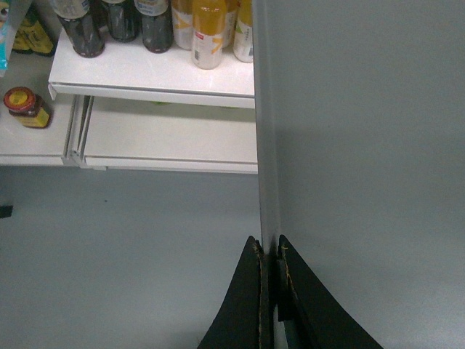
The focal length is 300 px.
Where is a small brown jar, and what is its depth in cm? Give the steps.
Position in the image: (26, 105)
Endpoints: (17, 120), (38, 95)
Size in the image = √((38 − 17)² + (120 − 95)²) = 33 px
True size ≈ 8.4 cm
Distance from the camera = focal length × true size / size in the image = 300 × 8.4 / 33 = 76.4 cm
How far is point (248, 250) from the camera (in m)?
0.086
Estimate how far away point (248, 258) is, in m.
0.083
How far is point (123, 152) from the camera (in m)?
0.836
